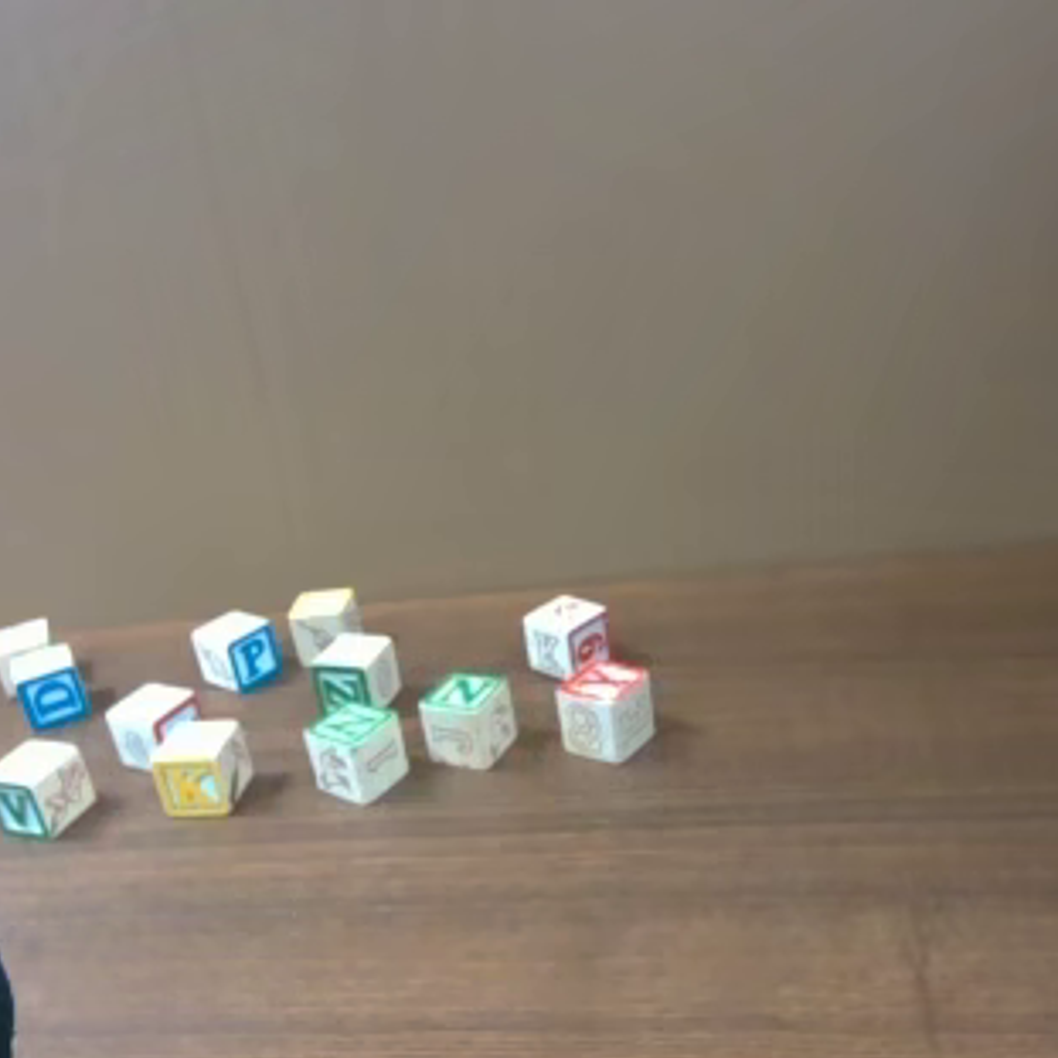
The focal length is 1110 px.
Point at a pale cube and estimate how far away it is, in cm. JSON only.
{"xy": [355, 743], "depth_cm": 45.8}
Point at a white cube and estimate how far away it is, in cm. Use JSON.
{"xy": [158, 709], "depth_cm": 50.4}
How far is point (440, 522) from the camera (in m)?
0.639
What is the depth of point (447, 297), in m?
0.584
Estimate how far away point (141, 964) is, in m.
0.391
